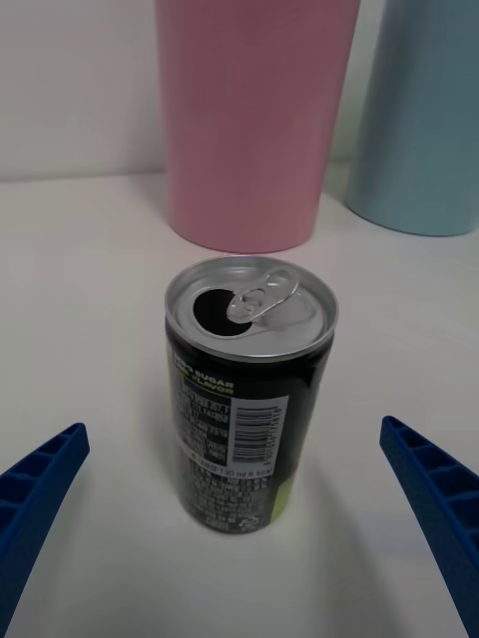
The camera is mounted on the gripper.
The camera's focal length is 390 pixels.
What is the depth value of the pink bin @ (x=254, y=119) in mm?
Approximately 289 mm.
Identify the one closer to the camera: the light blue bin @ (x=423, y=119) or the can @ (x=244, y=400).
The can.
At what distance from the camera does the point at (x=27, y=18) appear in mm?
Approximately 389 mm.
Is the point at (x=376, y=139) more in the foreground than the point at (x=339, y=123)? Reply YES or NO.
YES.
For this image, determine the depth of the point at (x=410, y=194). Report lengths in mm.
Approximately 393 mm.
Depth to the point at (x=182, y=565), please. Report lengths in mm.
Approximately 150 mm.
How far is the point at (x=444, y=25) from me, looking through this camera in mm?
Approximately 309 mm.
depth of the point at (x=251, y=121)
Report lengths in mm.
Approximately 290 mm.
